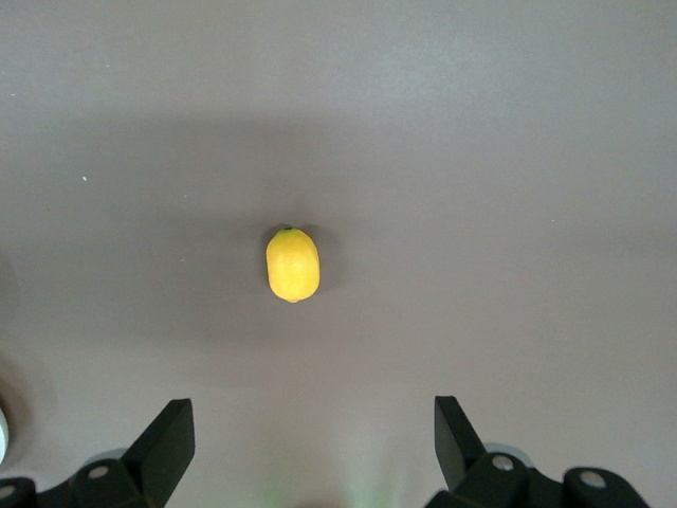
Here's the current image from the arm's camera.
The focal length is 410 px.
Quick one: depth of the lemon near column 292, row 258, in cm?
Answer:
45.4cm
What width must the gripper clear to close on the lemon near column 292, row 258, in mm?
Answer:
57mm
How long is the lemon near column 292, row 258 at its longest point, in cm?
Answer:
8.6cm
